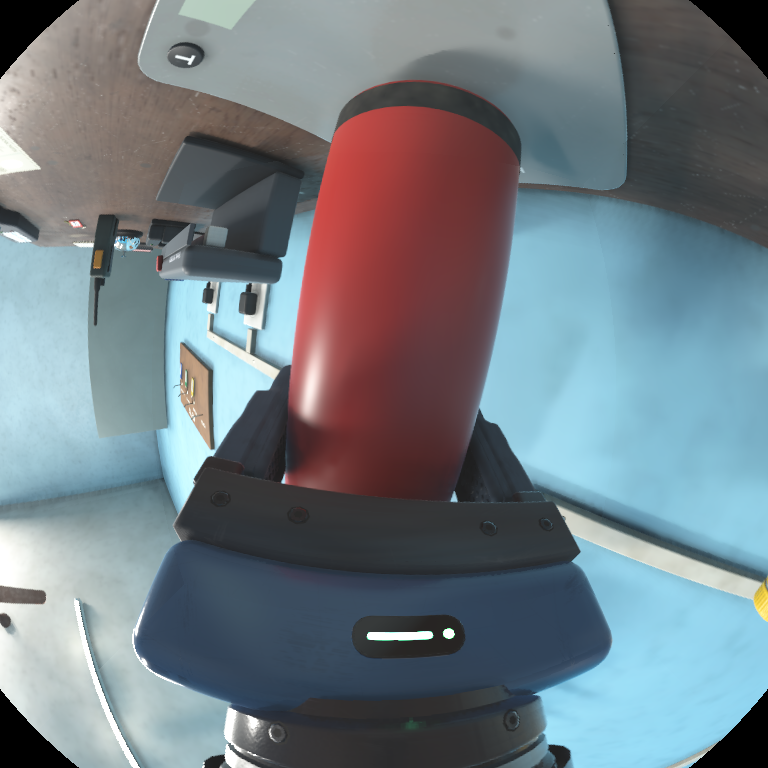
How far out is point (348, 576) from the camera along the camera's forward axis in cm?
4.6

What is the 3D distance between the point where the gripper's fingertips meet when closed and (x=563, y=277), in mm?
172

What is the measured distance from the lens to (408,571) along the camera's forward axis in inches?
1.95

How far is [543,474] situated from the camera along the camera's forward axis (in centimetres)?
21.0

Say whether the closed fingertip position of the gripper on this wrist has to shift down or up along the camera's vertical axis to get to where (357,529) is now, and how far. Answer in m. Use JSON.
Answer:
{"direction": "down", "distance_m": 0.021}

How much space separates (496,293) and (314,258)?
0.058m

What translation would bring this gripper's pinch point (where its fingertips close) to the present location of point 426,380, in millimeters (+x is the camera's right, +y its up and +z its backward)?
(16, 10, 73)

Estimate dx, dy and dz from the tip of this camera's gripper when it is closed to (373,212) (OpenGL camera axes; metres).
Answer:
(0.001, 0.055, 0.083)

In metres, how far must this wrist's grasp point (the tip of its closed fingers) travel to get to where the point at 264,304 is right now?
0.391

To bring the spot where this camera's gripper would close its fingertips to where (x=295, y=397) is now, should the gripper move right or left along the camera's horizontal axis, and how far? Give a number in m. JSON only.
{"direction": "left", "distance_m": 0.026}

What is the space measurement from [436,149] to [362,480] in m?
0.100

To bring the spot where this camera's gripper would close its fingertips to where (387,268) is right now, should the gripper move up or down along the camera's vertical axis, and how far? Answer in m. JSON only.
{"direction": "up", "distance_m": 0.039}

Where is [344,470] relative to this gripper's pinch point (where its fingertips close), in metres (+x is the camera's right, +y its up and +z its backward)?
(-0.008, -0.017, 0.065)

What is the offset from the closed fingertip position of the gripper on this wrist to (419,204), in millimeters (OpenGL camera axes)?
(14, 57, 86)

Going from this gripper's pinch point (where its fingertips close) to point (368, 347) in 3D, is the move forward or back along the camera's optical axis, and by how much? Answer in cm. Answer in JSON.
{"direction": "back", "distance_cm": 7.5}

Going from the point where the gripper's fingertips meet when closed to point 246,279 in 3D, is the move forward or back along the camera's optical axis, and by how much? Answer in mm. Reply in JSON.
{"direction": "forward", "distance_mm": 71}

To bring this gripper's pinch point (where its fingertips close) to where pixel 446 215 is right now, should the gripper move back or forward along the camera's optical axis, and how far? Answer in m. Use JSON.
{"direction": "back", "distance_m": 0.084}

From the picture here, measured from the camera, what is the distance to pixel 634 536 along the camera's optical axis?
0.148 m

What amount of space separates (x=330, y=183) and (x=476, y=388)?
82 millimetres

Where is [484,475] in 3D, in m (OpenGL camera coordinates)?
(0.035, -0.032, -0.097)
